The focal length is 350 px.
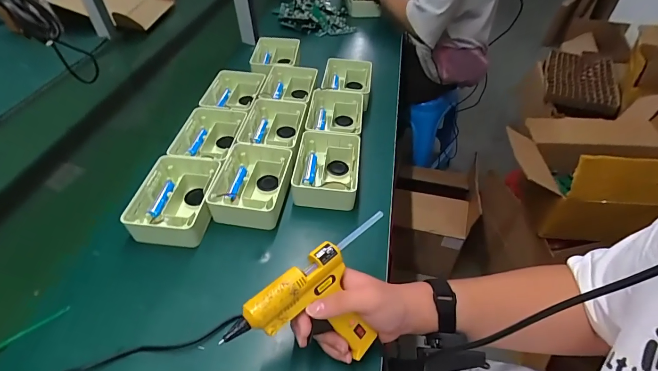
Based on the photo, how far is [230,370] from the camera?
1.359ft

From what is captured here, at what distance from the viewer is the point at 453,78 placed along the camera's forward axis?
1173 millimetres

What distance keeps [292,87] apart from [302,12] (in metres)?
0.383

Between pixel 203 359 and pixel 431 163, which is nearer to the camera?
pixel 203 359

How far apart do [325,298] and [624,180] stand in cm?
80.3

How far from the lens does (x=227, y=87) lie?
2.566 ft

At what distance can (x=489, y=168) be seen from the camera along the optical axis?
1.197 m

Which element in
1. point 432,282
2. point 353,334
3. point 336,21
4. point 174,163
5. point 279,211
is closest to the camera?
point 353,334

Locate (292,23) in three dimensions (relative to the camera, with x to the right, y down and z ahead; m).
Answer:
(-0.109, -0.490, 1.051)

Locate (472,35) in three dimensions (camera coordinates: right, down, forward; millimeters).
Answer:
(449, -472, 1090)

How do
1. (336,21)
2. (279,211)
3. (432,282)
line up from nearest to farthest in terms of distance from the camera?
1. (432,282)
2. (279,211)
3. (336,21)

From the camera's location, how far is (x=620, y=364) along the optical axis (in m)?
0.280

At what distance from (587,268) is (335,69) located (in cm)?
63.7

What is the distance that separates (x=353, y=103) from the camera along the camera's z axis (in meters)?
0.735

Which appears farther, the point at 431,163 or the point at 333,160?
the point at 431,163

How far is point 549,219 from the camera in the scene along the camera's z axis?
906 mm

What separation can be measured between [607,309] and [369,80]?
1.997 ft

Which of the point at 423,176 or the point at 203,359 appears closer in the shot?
the point at 203,359

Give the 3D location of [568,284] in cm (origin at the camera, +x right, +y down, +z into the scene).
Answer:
(28.6, 11.8, 41.4)

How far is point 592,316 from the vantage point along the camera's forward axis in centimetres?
38.6

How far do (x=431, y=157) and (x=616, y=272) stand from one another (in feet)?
4.693

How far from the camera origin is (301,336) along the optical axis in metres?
0.358

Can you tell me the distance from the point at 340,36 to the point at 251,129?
550mm
